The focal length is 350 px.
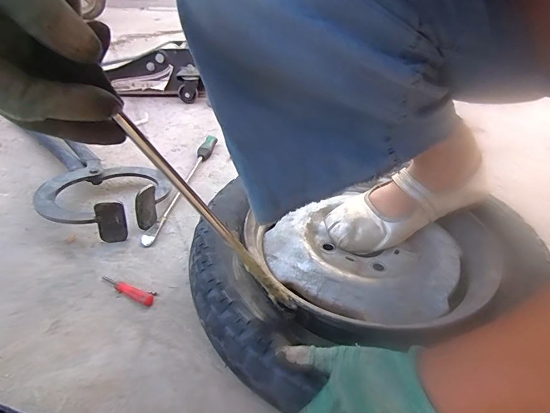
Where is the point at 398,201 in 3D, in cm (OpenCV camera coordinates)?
(16.8, -0.7, 47.6)

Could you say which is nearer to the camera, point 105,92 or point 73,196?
point 105,92

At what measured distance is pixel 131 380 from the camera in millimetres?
370

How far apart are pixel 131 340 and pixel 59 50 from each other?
0.336 metres

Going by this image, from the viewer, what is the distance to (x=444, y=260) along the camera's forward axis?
0.449 meters

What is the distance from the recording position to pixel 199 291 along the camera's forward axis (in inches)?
15.48

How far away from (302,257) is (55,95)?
0.323 m

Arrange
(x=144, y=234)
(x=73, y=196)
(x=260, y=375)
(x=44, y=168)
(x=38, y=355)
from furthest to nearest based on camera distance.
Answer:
(x=44, y=168) → (x=73, y=196) → (x=144, y=234) → (x=38, y=355) → (x=260, y=375)

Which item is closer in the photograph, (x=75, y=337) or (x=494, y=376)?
(x=494, y=376)

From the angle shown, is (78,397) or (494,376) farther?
(78,397)

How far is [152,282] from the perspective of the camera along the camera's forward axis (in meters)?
0.487

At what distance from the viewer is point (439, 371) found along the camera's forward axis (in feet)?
0.867

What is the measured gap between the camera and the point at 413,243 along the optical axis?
475 mm

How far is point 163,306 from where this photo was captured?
0.453 m

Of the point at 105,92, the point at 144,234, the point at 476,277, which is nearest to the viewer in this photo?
the point at 105,92

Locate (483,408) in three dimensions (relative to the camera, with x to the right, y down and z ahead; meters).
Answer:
(0.140, 0.136, 0.235)

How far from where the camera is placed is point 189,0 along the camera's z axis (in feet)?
0.735

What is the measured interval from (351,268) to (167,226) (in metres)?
0.319

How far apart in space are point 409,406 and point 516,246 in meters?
0.298

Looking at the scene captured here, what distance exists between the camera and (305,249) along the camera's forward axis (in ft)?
1.493

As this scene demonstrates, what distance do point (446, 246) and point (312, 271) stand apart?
0.635ft

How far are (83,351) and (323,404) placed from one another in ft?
0.919

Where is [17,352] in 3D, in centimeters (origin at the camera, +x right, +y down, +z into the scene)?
(-28.8, 16.4, 39.3)
